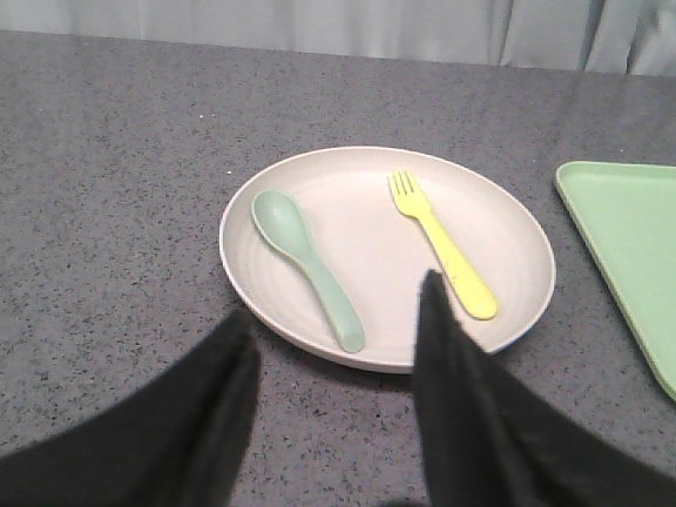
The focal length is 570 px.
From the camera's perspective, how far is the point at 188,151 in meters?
0.505

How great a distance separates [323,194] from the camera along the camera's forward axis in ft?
1.506

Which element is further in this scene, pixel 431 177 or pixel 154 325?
pixel 431 177

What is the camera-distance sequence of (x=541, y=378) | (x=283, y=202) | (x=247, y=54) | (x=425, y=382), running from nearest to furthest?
(x=425, y=382)
(x=541, y=378)
(x=283, y=202)
(x=247, y=54)

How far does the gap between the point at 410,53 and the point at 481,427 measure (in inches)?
26.68

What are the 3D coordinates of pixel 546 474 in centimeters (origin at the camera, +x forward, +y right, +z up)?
(7.0, 2.5, -2.6)

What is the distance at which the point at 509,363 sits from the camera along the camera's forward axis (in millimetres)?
350

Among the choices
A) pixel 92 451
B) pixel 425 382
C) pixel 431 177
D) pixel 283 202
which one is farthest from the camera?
pixel 431 177

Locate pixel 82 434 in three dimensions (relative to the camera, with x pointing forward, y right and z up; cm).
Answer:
(7.4, -3.2, -2.2)

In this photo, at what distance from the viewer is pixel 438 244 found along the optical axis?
1.359 feet

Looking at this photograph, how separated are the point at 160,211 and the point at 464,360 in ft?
1.245

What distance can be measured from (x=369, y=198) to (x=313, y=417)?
20.3 centimetres

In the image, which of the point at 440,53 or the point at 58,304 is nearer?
the point at 58,304

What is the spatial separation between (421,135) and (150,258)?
0.949 ft

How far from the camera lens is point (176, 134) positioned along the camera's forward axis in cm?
52.6

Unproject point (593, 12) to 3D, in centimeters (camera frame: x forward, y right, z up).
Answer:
(66.9, 30.3, 28.6)

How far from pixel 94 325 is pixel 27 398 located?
54 mm

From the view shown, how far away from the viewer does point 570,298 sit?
39.7 cm

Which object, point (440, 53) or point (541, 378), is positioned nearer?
point (541, 378)

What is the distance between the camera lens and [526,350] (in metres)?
0.359

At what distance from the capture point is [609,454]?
72 mm

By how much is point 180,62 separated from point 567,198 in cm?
44.1

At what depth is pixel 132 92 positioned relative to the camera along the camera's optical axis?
582mm
